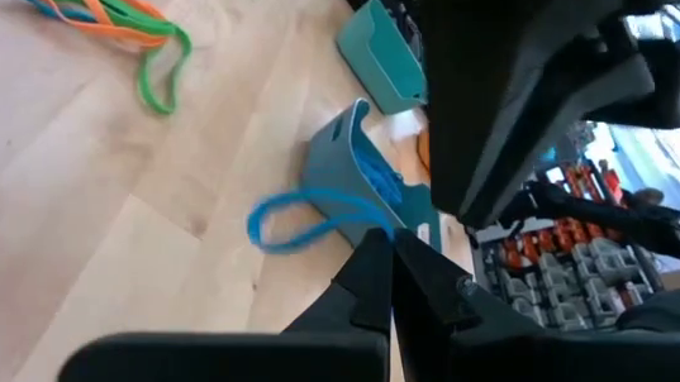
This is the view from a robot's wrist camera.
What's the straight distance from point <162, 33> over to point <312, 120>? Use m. 0.169
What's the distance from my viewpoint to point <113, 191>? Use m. 0.207
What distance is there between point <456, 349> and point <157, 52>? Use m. 0.272
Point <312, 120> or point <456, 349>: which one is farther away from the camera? point <312, 120>
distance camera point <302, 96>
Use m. 0.406
